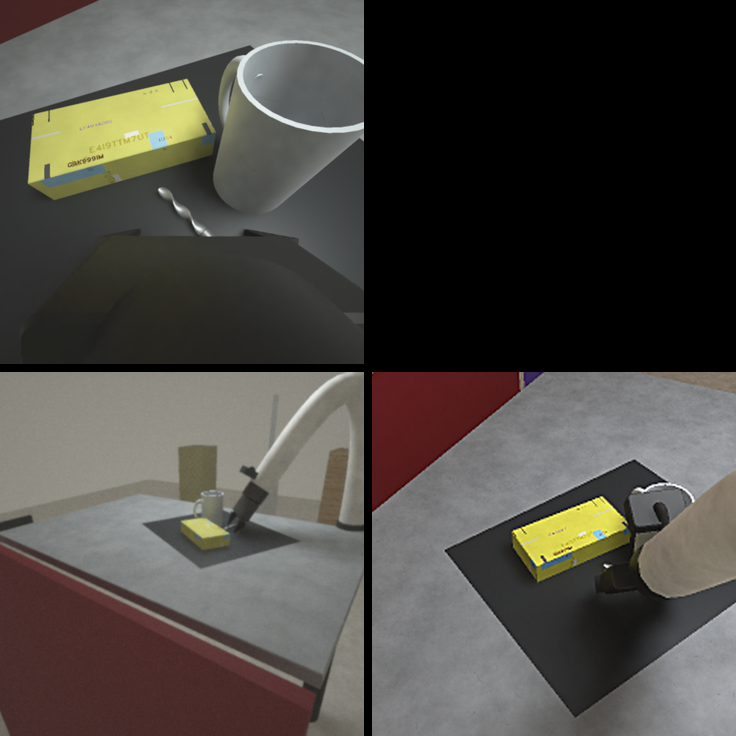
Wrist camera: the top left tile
(1) Tell me whether the box is left or right of the end effector.
Solution: left
(2) What distance lies between the drill bit and the tips of the gripper (inches)? Leave out the unit.
Solution: 0.7
(3) Quick check: fingertips to the box, along the approach axis, how far (inches)? Leave out the unit.
Solution: 0.7
